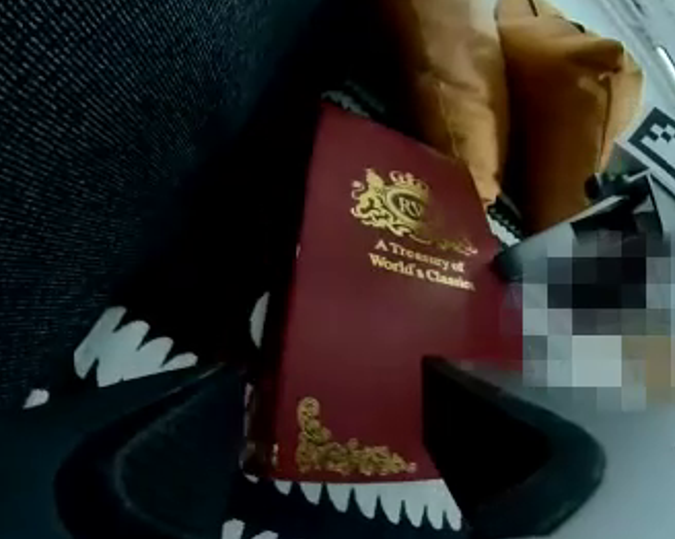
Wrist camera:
What's the range from the camera to point (x=488, y=140), in metres? Reply in plain English.
=> Maybe 0.325 metres.
Please report the distance between the lens and point (x=597, y=54). Measure in metres. Reply in plain English.
=> Approximately 0.203 metres.
How far is point (x=389, y=375) from me, looking through this camera, in metres? Reply in plain English.
=> Its depth is about 0.159 metres.
